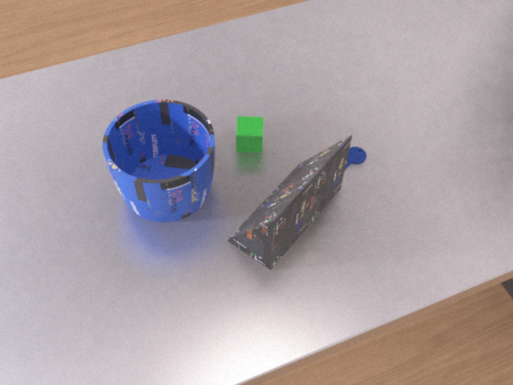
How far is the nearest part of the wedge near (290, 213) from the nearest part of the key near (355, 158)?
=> 1.5 cm
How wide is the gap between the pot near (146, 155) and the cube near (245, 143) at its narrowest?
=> 4.3 cm
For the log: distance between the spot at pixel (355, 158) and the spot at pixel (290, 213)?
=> 18.6 cm
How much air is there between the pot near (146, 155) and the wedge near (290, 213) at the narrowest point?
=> 5.4 cm
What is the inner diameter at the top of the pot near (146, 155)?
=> 11.7 cm
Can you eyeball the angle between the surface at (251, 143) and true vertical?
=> 0 degrees
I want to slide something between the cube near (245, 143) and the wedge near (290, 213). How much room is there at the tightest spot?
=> 4.9 cm
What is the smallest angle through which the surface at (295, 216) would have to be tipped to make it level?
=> 90 degrees
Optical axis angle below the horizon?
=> 54 degrees
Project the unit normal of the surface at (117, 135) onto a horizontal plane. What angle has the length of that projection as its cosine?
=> 2 degrees
